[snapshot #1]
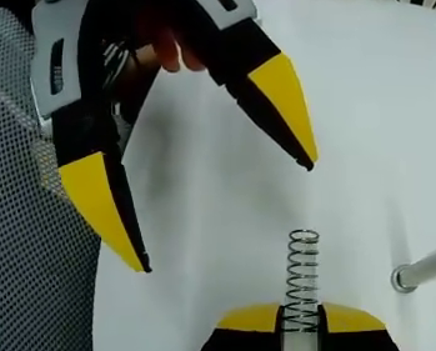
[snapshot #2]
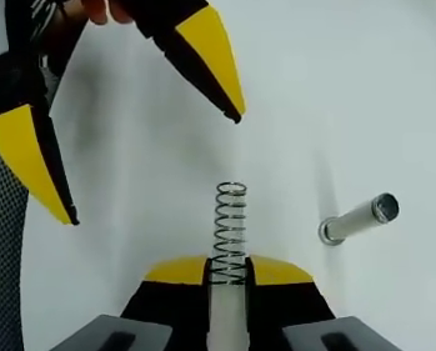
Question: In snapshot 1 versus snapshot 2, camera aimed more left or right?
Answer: Left.

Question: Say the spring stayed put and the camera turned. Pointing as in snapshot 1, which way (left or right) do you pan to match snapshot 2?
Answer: Right.

